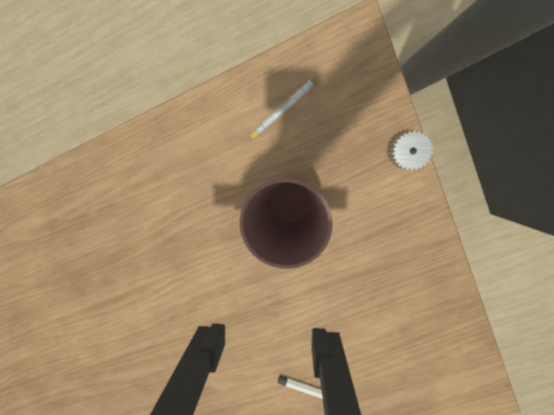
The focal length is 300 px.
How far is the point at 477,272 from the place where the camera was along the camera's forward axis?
99.8 centimetres

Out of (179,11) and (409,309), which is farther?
(179,11)

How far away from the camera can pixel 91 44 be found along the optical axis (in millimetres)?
966

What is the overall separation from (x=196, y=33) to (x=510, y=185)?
1016 millimetres

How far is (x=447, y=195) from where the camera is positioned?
95.9cm

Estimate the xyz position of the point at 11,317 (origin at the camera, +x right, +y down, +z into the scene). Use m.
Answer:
(-0.380, 0.158, 0.421)

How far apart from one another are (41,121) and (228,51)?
698 millimetres

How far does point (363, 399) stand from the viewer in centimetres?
39.7

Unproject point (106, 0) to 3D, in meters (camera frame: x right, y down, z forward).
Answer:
(-0.538, -0.653, 0.937)

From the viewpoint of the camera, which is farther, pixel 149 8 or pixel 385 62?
pixel 149 8

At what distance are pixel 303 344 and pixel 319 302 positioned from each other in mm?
65

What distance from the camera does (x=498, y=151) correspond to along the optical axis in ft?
2.587

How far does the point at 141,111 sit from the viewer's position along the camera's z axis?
0.994 meters

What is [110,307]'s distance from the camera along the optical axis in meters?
0.404

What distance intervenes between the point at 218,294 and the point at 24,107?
1.123 meters

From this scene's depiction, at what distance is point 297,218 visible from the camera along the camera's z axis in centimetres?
35.3
